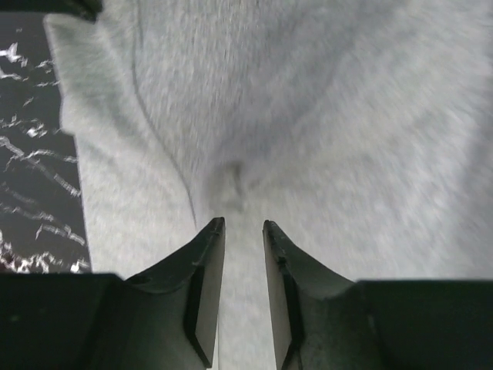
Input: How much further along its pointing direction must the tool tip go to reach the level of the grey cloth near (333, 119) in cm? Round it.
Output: 4
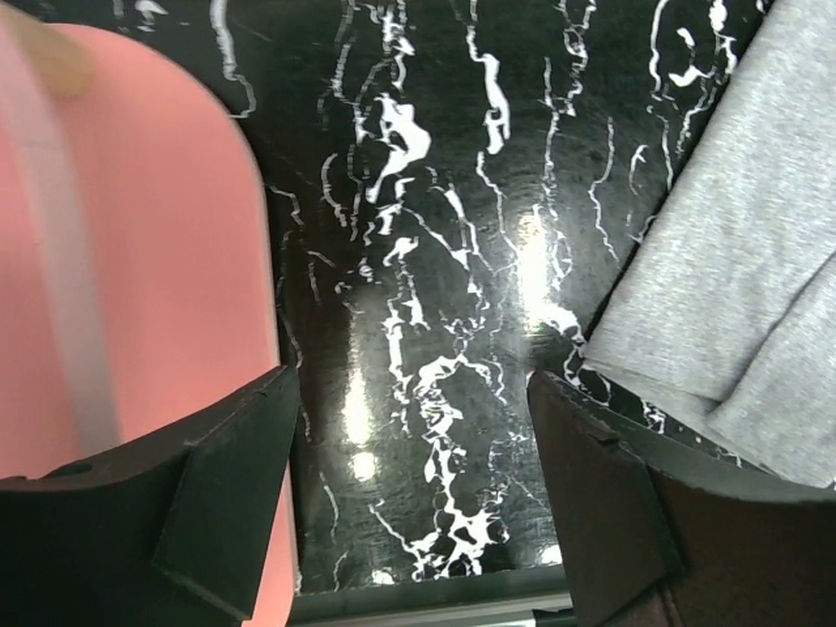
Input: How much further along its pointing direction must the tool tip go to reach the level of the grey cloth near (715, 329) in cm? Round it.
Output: 12
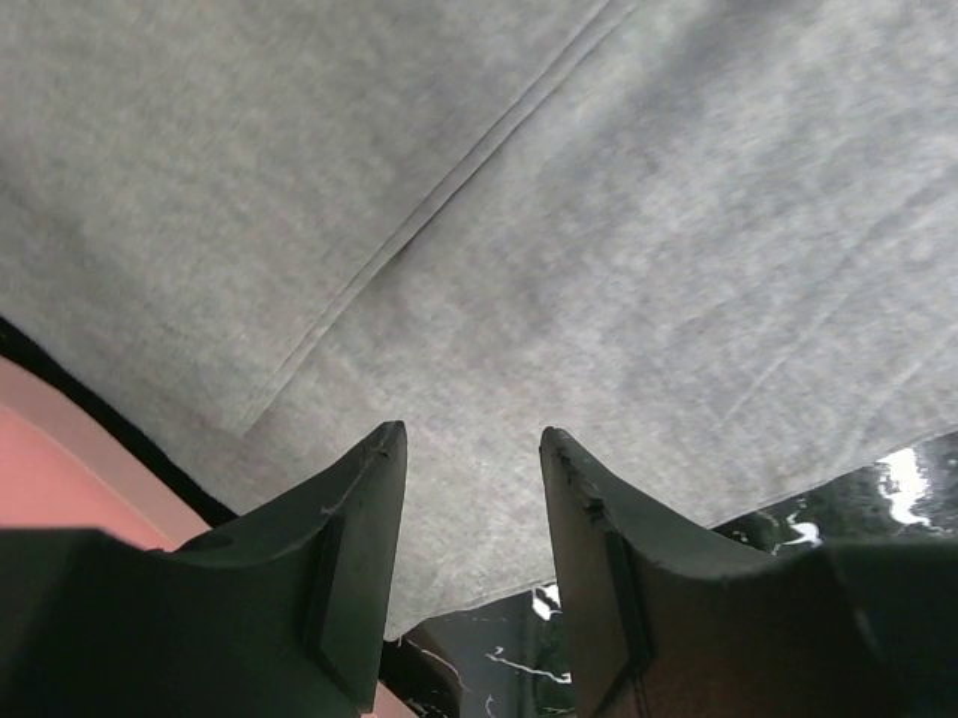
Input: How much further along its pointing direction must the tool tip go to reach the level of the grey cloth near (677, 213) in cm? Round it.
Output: 5
